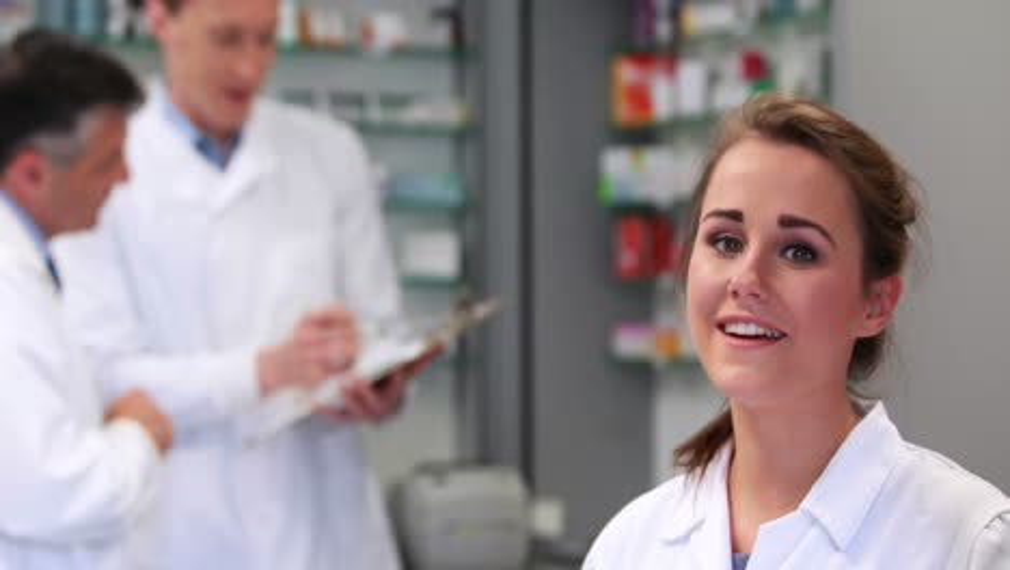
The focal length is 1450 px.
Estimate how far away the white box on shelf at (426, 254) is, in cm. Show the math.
Edge pixels: (398, 254), (460, 254)
True size ≈ 21.4 cm
Apparent size = 460 - 398 = 62 px
Depth = focal length · true size / apparent size = 1450 · 21.4 / 62 = 500.5 cm
